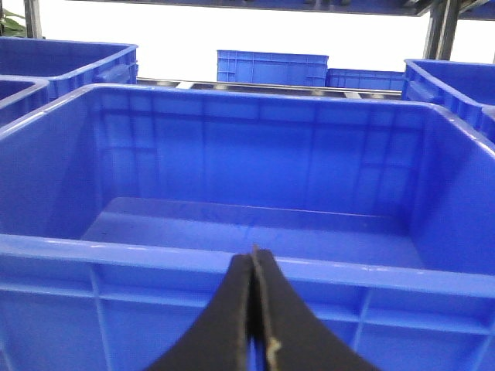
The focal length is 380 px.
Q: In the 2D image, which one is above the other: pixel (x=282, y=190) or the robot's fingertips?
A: pixel (x=282, y=190)
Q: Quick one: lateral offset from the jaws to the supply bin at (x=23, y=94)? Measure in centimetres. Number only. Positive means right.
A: -25.1
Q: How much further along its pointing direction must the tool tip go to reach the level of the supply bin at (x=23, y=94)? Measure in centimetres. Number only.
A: 33.1
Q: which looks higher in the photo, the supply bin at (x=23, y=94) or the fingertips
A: the supply bin at (x=23, y=94)
